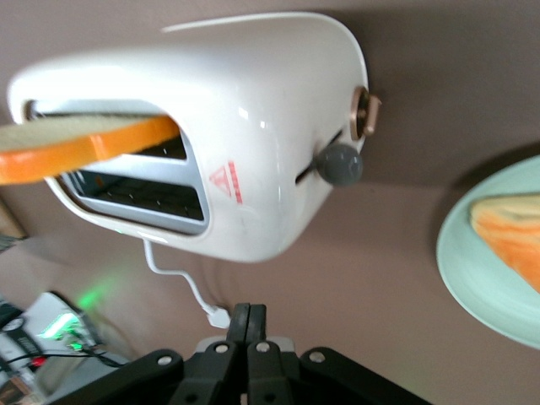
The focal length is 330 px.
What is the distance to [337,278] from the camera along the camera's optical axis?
39.4 centimetres

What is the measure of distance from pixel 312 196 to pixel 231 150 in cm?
5.6

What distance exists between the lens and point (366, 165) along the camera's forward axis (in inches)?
11.93

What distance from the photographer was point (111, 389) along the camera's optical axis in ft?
0.288

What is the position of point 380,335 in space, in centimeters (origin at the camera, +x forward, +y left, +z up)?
(41.3, -13.7, -16.9)

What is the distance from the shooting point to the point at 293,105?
0.156m

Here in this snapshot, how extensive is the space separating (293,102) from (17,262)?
1.162m

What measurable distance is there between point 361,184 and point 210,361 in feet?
0.811

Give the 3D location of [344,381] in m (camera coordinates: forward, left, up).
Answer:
(0.090, -0.020, -0.050)

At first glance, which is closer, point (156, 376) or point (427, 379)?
point (156, 376)

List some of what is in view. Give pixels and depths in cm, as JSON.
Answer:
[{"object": "pale green plate", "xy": [481, 278], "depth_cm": 30.1}, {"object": "cream-white toaster", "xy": [253, 135], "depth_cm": 14.8}, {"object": "toast slice", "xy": [510, 232], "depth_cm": 24.0}]

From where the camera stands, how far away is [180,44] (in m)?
0.165

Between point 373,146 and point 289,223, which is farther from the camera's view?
point 373,146

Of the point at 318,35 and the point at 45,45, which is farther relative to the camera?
the point at 45,45

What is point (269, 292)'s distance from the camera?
0.473 metres

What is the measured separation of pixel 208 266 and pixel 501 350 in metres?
0.386

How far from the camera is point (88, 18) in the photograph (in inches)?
14.19

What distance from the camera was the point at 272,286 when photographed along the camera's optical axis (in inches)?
18.16
